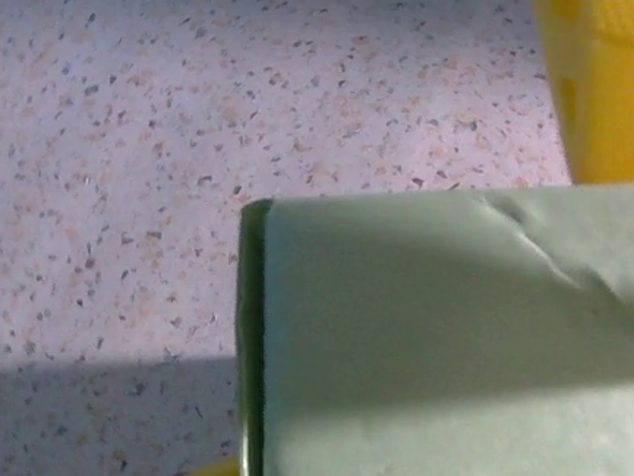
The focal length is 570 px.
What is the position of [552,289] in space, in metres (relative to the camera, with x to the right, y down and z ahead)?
(0.023, 0.005, 0.054)

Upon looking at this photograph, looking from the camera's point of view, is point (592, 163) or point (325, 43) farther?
point (325, 43)

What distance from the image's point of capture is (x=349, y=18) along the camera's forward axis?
18.7cm

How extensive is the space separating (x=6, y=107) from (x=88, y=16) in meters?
0.041

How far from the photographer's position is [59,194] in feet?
0.584

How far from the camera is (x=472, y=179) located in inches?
6.50

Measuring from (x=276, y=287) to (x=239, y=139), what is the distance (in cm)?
12.6

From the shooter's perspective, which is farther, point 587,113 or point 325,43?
point 325,43

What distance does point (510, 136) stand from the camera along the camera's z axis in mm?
168

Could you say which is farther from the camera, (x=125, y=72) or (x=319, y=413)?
(x=125, y=72)

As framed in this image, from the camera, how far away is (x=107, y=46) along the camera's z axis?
0.635 feet

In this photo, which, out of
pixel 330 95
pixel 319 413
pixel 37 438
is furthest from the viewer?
pixel 330 95

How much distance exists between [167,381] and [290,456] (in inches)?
4.46

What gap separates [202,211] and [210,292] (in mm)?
25

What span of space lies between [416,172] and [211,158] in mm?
62

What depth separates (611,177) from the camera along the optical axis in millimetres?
68

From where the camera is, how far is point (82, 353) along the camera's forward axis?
0.161 meters

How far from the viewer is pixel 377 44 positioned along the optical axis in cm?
18.3

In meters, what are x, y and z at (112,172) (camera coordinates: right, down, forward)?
(-0.063, -0.020, 0.178)

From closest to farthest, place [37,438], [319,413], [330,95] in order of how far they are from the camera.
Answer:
[319,413]
[37,438]
[330,95]

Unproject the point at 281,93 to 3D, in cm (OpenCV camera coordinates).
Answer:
(-1.1, -4.5, 18.1)

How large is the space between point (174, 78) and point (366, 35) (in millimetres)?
63

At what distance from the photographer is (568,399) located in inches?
1.98
